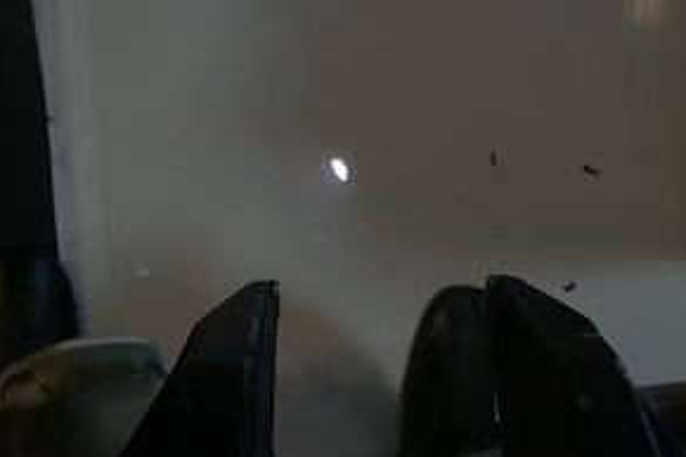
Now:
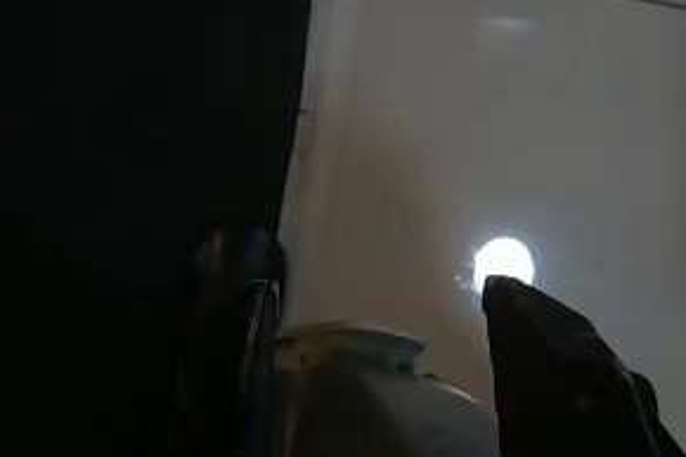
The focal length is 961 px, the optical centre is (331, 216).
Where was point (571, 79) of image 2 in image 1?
[329, 19]
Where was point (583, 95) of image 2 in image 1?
[345, 33]
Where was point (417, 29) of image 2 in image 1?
[155, 3]
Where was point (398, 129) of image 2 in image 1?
[161, 112]
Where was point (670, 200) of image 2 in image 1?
[455, 118]
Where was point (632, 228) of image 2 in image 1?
[424, 155]
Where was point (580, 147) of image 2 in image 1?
[354, 87]
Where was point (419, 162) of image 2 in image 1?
[192, 141]
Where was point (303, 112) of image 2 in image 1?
[54, 119]
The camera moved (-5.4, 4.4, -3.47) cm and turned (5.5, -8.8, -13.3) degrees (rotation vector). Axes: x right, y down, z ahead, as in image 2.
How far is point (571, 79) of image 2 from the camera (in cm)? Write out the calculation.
Match in image 1: (329, 19)
Lens distortion: small
Without the rotation = (329, 19) rotated by (-5.5, 8.8, 13.3) degrees = (510, 133)
Parallax in x = 510 - 571 = -61 px
Pixels from centre = 510 - 331 = 179 px
Depth = (focal length * move right - pixels from centre * move ahead) / parallax = (961 * (-5.4) - 179 * (-3.47)) / (-61) = (-5189.4 - (-621.13)) / (-61) = -4568.27 / (-61) = 74.9 cm
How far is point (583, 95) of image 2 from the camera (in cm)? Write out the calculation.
Match in image 1: (345, 33)
Lens distortion: small
Without the rotation = (345, 33) rotated by (-5.5, 8.8, 13.3) degrees = (523, 149)
Parallax in x = 523 - 583 = -60 px
Pixels from centre = 523 - 331 = 192 px
Depth = (focal length * move right - pixels from centre * move ahead) / parallax = (961 * (-5.4) - 192 * (-3.47)) / (-60) = (-5189.4 - (-666.24)) / (-60) = -4523.16 / (-60) = 75.4 cm
